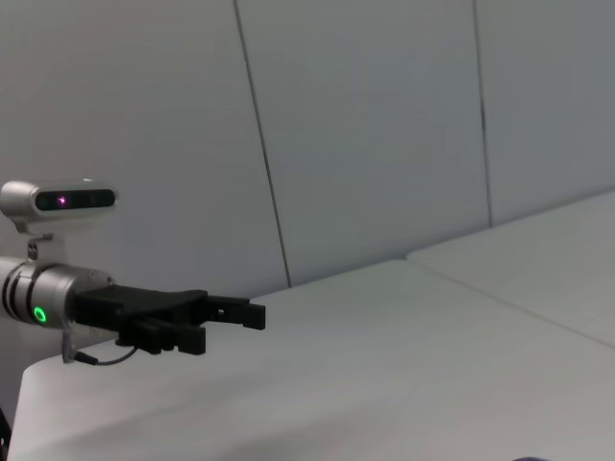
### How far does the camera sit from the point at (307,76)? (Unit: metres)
0.799 m

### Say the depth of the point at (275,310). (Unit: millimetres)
799 mm

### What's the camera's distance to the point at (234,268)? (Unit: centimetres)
84.2 cm

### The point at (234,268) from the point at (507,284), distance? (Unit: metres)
0.375 m

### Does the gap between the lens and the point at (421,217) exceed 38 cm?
yes

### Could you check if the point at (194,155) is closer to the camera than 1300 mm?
yes

